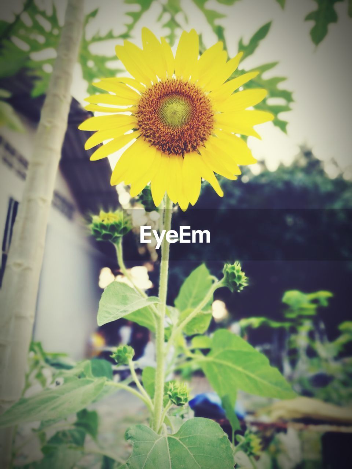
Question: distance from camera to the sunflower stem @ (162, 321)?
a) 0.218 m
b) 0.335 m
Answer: b

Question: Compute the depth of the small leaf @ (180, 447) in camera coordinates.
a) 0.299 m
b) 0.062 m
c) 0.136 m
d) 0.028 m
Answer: a

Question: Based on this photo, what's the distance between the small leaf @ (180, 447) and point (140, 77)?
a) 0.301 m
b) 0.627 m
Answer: a

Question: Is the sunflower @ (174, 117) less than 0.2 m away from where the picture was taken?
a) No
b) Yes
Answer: a

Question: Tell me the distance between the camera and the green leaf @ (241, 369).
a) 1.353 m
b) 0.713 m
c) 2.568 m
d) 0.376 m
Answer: d

